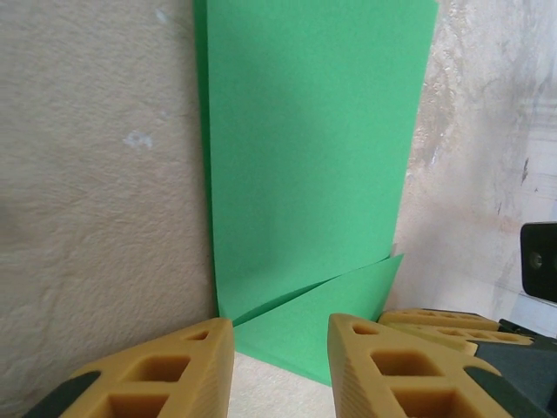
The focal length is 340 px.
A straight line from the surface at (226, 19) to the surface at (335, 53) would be 40 mm long.
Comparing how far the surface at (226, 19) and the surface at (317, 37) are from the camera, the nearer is the surface at (226, 19).
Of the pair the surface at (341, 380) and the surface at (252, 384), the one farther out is the surface at (252, 384).
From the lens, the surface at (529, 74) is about 262 mm away.
